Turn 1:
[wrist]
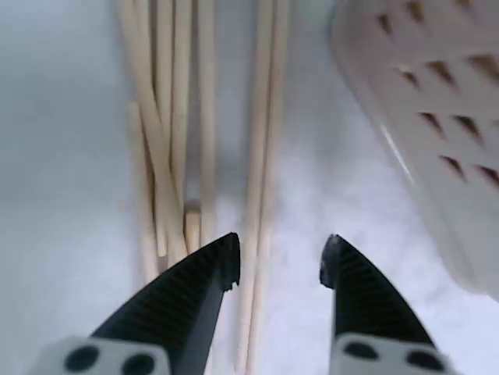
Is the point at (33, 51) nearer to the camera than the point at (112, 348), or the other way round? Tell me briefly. The point at (112, 348) sits closer.
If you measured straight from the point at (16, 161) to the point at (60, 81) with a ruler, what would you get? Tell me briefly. Around 3.9 centimetres.
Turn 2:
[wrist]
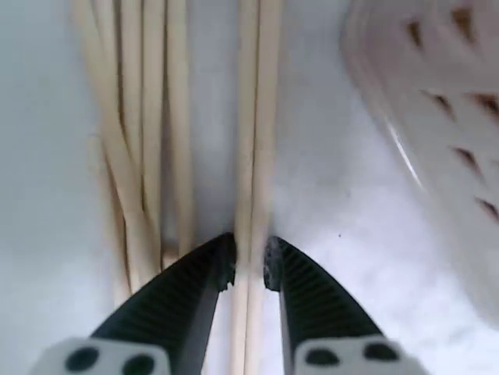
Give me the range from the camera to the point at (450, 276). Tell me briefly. I'd estimate 16.1 centimetres.
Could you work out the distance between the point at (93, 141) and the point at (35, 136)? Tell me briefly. About 2.1 centimetres.
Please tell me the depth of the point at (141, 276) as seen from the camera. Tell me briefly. It's roughly 13.9 centimetres from the lens.
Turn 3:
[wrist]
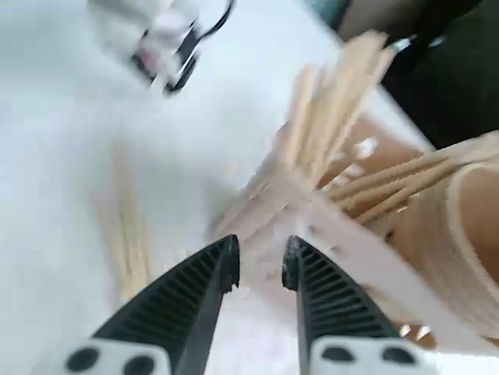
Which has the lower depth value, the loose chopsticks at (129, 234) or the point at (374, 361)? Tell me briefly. Looks like the point at (374, 361).
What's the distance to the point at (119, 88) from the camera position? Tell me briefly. Maybe 41.2 centimetres.
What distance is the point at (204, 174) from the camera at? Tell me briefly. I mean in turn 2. 14.2 centimetres from the camera.
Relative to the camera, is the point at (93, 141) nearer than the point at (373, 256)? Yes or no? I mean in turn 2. yes
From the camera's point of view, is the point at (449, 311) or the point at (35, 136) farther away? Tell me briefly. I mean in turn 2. Looks like the point at (449, 311).
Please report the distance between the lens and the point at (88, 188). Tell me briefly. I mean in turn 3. Looks like 33.9 centimetres.
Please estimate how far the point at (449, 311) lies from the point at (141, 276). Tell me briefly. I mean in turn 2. Somewhere around 14.2 centimetres.
